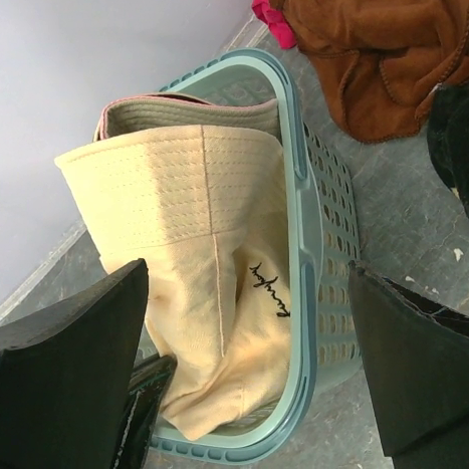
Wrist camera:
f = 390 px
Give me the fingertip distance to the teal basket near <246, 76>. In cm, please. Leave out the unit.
20.4

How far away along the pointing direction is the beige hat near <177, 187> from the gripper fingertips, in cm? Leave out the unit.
6.2

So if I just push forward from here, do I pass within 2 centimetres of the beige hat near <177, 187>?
nope

